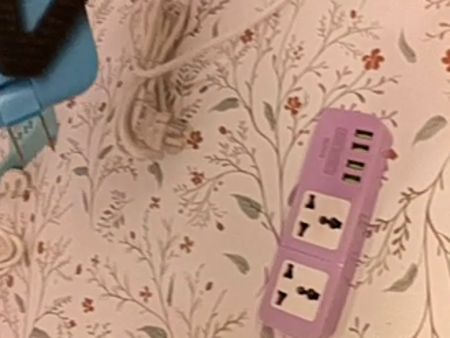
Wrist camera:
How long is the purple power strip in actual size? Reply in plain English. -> Taking its longest dimension, the purple power strip measures about 15.9cm.
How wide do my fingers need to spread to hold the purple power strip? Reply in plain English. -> The real-world width of the purple power strip is close to 5.4cm.
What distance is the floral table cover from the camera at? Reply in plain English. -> The floral table cover lies at roughly 40.8cm from the camera.
